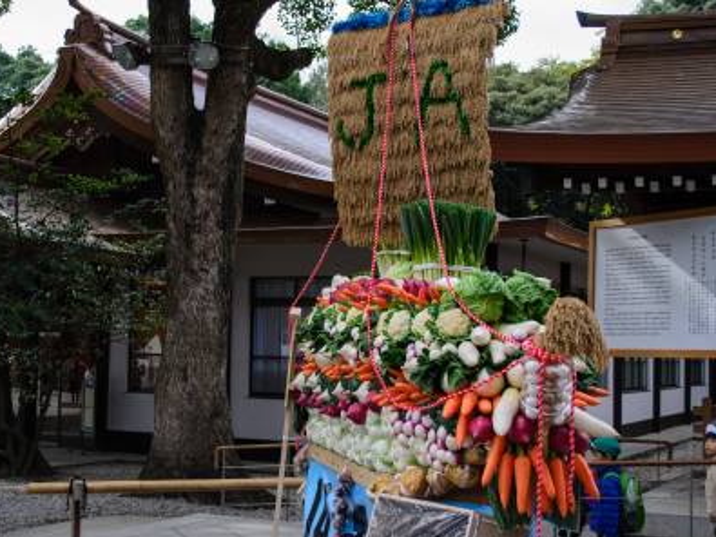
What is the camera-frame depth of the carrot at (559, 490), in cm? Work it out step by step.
Edge pixels: (555, 457), (565, 515)
Actual size across the view ~ 17.8 cm
Size in the image = sqrt((565 - 555)**2 + (515 - 457)**2) = 59 px
Focal length ~ 1020 px
Depth = focal length * actual size / size in the image = 1020 * 17.8 / 59 = 307.7 cm
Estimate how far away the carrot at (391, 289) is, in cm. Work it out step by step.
Edge pixels: (376, 285), (402, 293)
Actual size across the view ~ 10.3 cm
Size in the image = sqrt((402 - 376)**2 + (293 - 285)**2) = 27 px
Depth = focal length * actual size / size in the image = 1020 * 10.3 / 27 = 389.1 cm
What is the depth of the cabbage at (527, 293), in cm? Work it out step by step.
Edge pixels: (505, 294), (557, 294)
Actual size across the view ~ 17.4 cm
Size in the image = 557 - 505 = 52 px
Depth = focal length * actual size / size in the image = 1020 * 17.4 / 52 = 341.3 cm
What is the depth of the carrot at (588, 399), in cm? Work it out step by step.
Edge pixels: (574, 394), (600, 402)
Actual size across the view ~ 8.7 cm
Size in the image = sqrt((600 - 574)**2 + (402 - 394)**2) = 27 px
Depth = focal length * actual size / size in the image = 1020 * 8.7 / 27 = 328.7 cm
